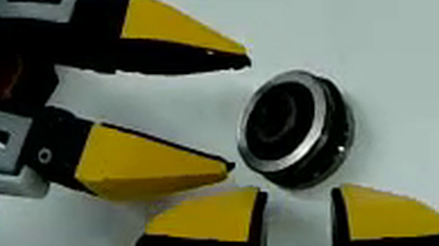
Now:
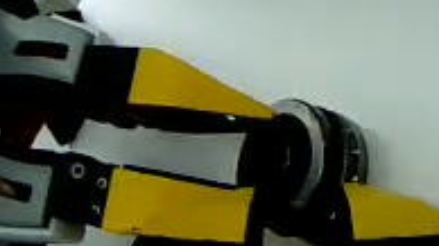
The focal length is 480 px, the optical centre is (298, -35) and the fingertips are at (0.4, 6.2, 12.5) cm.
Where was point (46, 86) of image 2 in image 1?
[39, 28]
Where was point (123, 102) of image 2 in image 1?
[115, 39]
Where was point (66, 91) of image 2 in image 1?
[60, 31]
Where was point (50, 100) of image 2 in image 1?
[41, 43]
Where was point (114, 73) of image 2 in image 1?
[105, 16]
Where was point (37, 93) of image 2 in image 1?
[29, 37]
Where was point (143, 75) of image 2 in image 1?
[134, 16]
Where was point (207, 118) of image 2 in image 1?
[189, 53]
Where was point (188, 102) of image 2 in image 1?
[176, 37]
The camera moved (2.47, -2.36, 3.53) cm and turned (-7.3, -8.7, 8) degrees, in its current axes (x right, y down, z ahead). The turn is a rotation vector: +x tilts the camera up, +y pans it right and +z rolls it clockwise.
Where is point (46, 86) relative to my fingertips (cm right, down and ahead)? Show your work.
In image 1: (39, 28)
Lens distortion: too large to triangulate
Depth by eye ~ 14.8 cm
Right of the camera ~ -8.9 cm
Down from the camera ~ 4.3 cm
From the fingertips = (right, down, depth) - fingertips = (-8.9, 4.3, 14.8) - (0.4, 6.2, 12.5) = (-9.3, -1.9, 2.3) cm
Between the fingers? no
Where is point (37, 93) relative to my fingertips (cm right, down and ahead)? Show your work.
In image 1: (29, 37)
Lens distortion: too large to triangulate
Depth by eye ~ 15.2 cm
Right of the camera ~ -9.5 cm
Down from the camera ~ 4.7 cm
From the fingertips = (right, down, depth) - fingertips = (-9.5, 4.7, 15.2) - (0.4, 6.2, 12.5) = (-9.9, -1.5, 2.7) cm
Between the fingers? no
